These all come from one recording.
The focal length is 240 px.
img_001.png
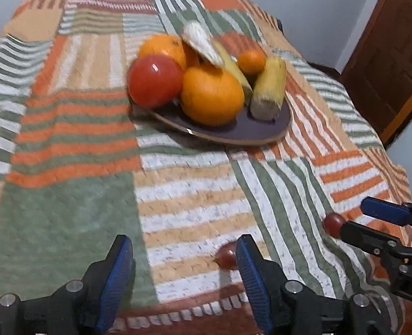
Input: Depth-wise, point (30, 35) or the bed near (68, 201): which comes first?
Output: the bed near (68, 201)
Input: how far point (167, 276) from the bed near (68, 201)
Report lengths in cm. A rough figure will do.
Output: 9 cm
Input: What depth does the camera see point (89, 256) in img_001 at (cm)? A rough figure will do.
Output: 13 cm
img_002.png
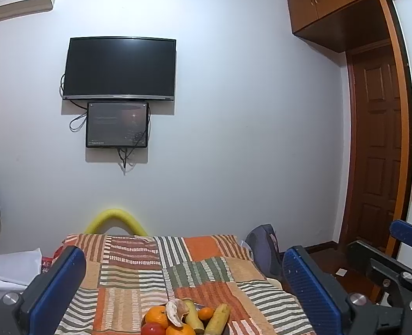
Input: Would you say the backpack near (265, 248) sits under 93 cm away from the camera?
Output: no
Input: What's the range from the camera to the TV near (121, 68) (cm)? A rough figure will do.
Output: 137 cm
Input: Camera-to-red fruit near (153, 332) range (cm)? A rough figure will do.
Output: 37 cm
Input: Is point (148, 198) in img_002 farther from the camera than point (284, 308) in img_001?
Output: yes
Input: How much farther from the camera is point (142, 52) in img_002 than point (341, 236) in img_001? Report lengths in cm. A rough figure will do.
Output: 124 cm
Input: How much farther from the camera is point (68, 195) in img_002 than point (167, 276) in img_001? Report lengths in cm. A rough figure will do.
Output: 125 cm
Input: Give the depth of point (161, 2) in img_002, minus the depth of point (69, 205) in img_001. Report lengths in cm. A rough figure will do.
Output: 132 cm
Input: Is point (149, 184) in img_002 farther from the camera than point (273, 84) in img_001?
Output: yes
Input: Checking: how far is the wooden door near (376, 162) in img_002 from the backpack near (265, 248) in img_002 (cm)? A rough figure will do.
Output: 128 cm
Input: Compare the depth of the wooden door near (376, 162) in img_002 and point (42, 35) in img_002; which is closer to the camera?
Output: point (42, 35) in img_002
